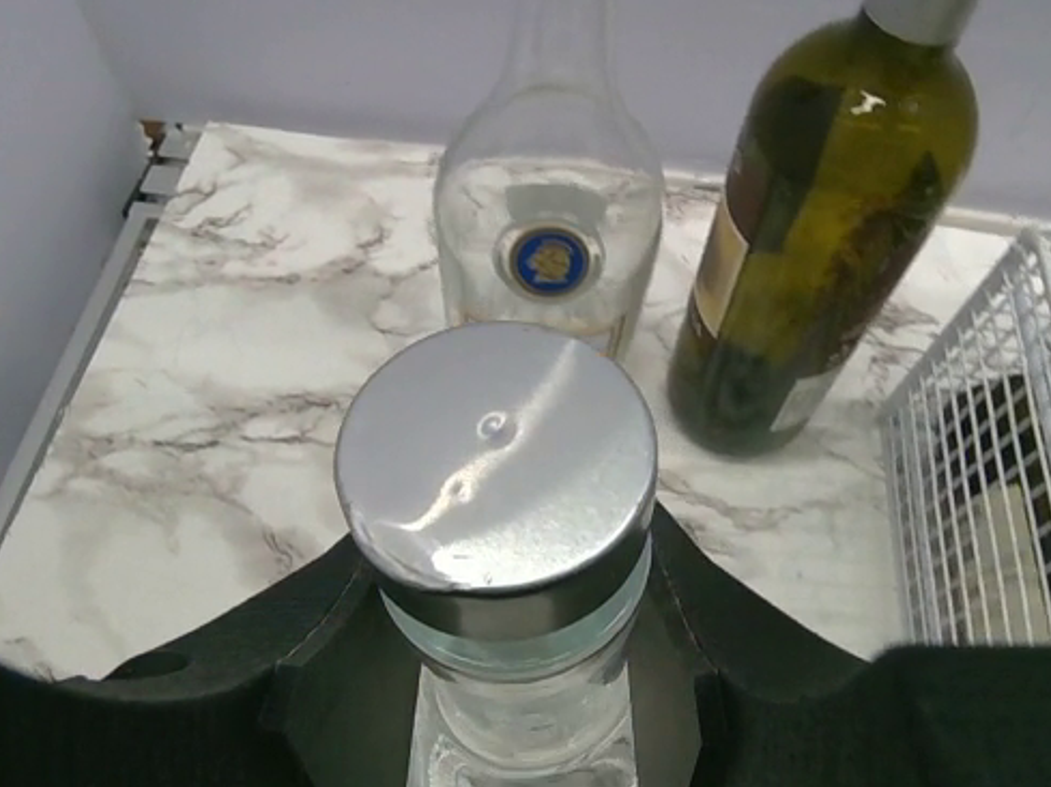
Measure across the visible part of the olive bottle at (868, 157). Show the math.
Actual size ~ 7.1 cm
Endpoints: (754, 90), (945, 203)
Size in the image = sqrt((945 - 754)**2 + (203 - 90)**2) = 222 px
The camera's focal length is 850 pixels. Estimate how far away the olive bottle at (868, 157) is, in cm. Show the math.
Distance = focal length * actual size / size in the image = 850 * 7.1 / 222 = 27.2 cm
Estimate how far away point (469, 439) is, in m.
0.085
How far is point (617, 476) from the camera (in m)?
0.083
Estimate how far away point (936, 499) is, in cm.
36.0
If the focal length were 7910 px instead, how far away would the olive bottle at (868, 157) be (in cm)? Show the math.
Distance = focal length * actual size / size in the image = 7910 * 7.1 / 222 = 253.0 cm
